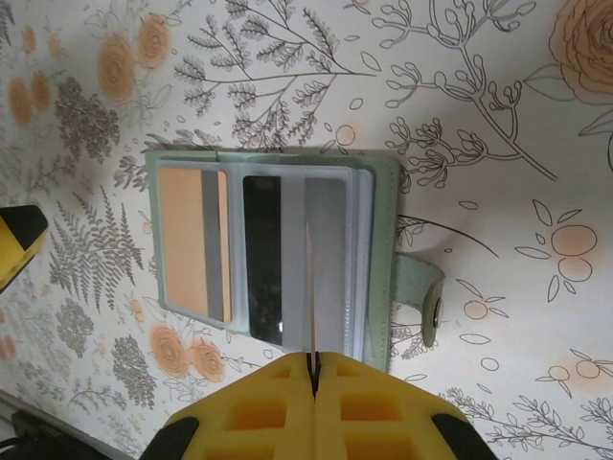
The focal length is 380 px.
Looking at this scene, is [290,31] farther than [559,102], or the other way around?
[290,31]

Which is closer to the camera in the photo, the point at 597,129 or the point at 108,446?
the point at 597,129

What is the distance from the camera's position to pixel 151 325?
0.273 m

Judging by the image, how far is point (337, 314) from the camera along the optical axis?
0.174 metres

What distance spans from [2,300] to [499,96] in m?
0.541

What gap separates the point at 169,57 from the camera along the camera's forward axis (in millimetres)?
212

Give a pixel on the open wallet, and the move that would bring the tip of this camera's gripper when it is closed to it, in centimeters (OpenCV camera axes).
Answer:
[380,192], offset (2.9, -5.1, 6.5)

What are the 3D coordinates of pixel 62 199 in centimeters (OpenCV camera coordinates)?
(-20.7, -2.5, 31.1)

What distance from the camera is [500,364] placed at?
14.6 cm

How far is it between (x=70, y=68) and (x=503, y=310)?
31.5 centimetres

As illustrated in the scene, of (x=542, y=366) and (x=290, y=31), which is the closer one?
(x=542, y=366)

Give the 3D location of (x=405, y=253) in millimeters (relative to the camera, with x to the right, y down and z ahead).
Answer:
(41, 10, 159)

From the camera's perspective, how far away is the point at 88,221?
295 millimetres

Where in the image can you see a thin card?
(309, 287)

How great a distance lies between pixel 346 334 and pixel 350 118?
9.8cm

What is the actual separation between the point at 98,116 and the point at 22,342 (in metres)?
0.321

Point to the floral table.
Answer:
[480,96]

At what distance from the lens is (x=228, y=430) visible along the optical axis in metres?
0.061

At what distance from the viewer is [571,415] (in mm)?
136

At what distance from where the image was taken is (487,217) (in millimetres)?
139

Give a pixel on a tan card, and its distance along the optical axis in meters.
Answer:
[180,239], 0.221 meters
